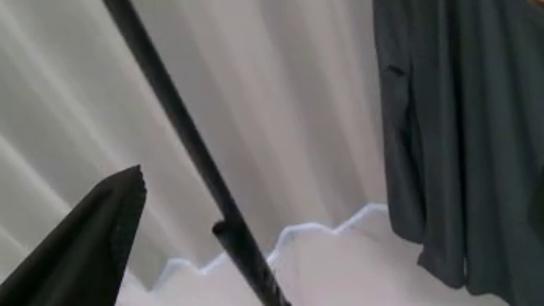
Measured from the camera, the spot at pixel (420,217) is 78.4cm away.
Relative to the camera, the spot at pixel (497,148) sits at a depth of 57.7cm.
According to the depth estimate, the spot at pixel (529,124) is 52.7cm from the camera.
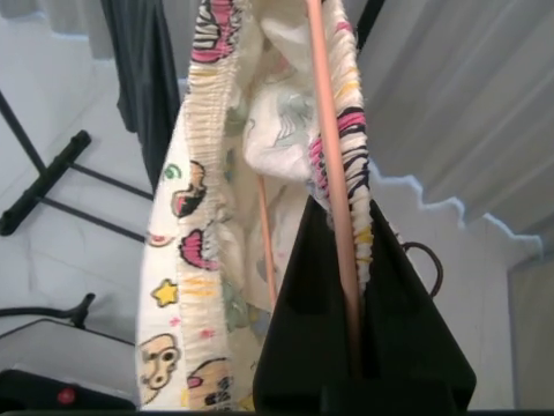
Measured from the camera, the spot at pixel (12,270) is 108.6cm away.
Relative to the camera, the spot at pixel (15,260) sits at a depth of 110.1cm.
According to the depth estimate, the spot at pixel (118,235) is 118.9cm from the camera.
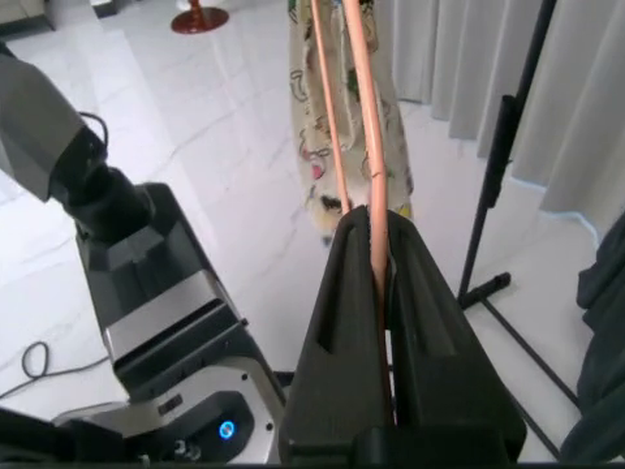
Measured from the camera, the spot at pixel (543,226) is 147.5cm away.
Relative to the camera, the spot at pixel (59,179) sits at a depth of 48.7cm.
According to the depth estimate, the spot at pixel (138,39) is 294.5cm from the camera.
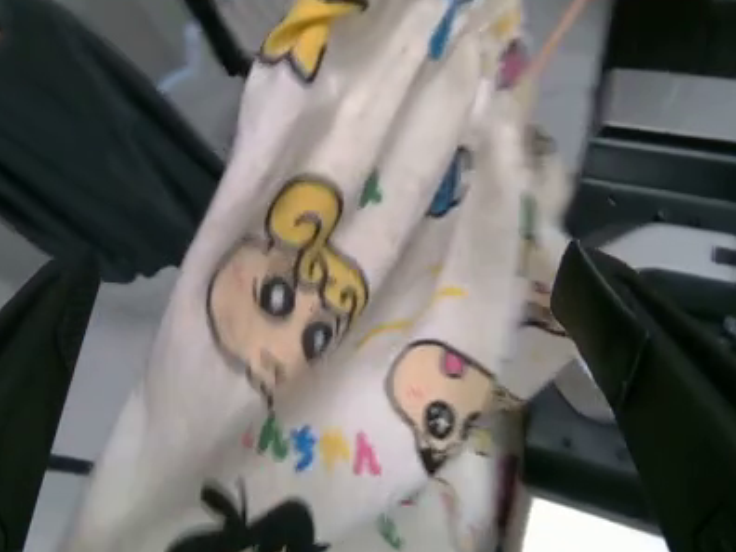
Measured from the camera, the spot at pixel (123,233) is 85.5cm away.
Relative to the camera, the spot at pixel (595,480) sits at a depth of 40.3cm.
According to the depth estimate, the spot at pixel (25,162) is 67.7cm from the camera.
